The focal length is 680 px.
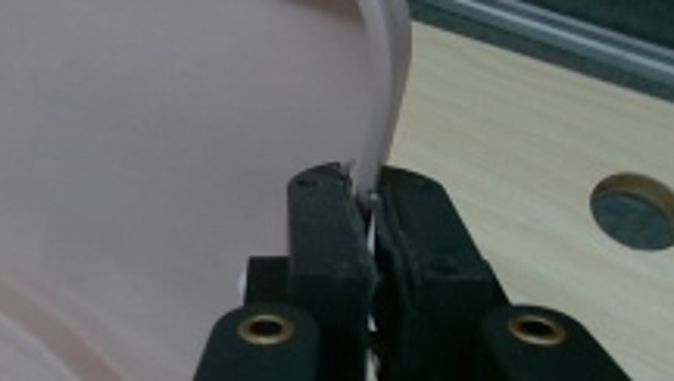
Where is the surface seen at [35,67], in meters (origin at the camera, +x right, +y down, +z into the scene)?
(-0.083, -0.034, 0.181)

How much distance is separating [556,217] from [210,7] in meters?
0.268

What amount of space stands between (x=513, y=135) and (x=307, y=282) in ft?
1.122

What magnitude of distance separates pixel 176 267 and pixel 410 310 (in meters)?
0.115

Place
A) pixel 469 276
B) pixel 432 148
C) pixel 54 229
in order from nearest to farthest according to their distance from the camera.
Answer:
pixel 469 276 → pixel 54 229 → pixel 432 148

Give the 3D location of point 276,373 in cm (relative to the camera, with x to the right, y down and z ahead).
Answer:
(-0.6, 1.7, 6.5)

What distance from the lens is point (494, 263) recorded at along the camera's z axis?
353 millimetres

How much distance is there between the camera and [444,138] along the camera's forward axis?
15.76 inches

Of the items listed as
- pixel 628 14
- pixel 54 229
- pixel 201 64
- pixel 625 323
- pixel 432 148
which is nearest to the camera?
pixel 201 64

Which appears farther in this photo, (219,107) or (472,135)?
(472,135)

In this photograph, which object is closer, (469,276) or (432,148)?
(469,276)

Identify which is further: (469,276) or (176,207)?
(176,207)

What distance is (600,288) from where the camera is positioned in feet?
1.132

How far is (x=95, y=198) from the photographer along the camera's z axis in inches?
7.37

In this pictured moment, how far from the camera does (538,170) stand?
1.269 feet

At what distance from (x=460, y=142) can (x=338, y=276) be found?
1.085 feet

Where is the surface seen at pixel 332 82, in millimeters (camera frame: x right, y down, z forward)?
(-1, -22, 137)

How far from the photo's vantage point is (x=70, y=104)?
18.1cm

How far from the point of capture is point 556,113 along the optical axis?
16.18 inches

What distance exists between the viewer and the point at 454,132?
40.3 centimetres

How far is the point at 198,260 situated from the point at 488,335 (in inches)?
4.63

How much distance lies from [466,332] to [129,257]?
0.132 meters

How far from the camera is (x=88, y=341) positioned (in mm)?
201
